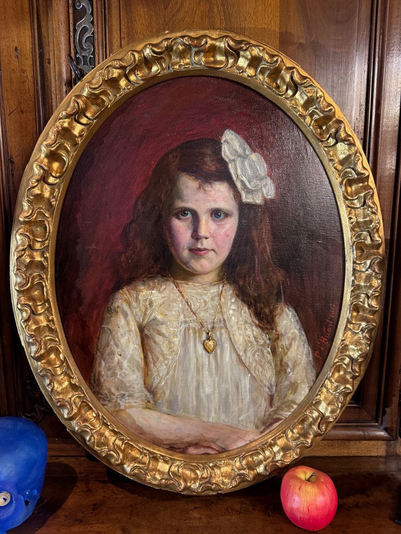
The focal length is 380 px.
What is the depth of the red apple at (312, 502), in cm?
76.9
